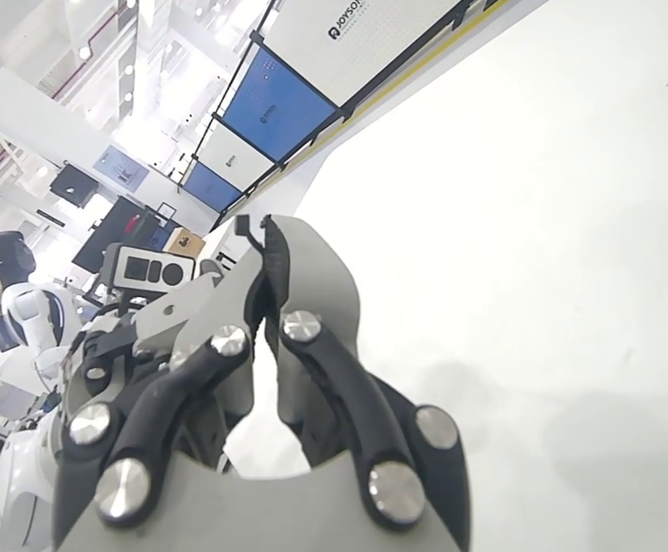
The camera is separated from point (217, 210) by 496.8 cm.
Measured in 3D, the distance from point (217, 210) to point (191, 348) is 526.0 cm.
The photo places point (563, 310) at a depth of 22.2 cm.
Between point (191, 348) and point (38, 54), the nearer to the camera turns out to be point (191, 348).
